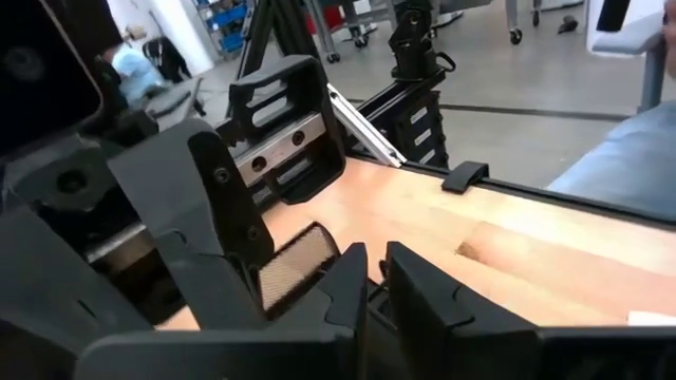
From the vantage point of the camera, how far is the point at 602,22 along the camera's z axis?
0.525 meters

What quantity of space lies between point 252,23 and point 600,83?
8.163 ft

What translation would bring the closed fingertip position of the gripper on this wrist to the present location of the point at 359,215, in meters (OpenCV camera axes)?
(0.011, 0.007, 0.276)

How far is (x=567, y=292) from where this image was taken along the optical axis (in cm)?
23.7

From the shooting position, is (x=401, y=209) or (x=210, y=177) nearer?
(x=210, y=177)

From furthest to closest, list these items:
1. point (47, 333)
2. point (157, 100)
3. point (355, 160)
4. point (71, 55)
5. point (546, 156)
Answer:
point (546, 156), point (157, 100), point (355, 160), point (71, 55), point (47, 333)

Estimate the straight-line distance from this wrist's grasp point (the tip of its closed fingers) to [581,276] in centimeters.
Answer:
21.5

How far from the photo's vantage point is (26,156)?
9.7 cm

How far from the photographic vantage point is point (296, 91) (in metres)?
0.142

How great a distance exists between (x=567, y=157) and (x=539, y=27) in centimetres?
235.9

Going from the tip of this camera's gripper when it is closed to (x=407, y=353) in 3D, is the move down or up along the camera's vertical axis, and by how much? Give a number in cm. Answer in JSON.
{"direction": "down", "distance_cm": 2.1}

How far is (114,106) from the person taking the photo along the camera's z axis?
0.361 feet

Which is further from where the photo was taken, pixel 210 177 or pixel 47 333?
pixel 210 177

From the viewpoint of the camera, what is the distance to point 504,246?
0.942 feet

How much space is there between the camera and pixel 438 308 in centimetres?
6.4

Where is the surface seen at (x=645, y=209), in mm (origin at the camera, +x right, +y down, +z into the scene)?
(259, 14, 287)

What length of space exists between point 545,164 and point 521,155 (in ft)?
0.474

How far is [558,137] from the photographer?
1.815m

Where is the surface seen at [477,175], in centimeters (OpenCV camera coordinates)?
(14.9, -1.9, 37.1)

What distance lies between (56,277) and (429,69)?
64.1cm

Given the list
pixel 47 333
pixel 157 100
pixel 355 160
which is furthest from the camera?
pixel 157 100

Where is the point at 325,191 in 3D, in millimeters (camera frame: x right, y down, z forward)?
(-20, -2, 452)

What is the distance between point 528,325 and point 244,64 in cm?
41.6

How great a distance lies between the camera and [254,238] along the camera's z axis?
0.383ft

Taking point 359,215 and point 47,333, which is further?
point 359,215

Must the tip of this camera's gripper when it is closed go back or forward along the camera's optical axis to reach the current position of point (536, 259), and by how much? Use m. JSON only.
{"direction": "forward", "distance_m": 0.157}

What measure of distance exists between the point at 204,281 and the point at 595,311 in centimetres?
25.1
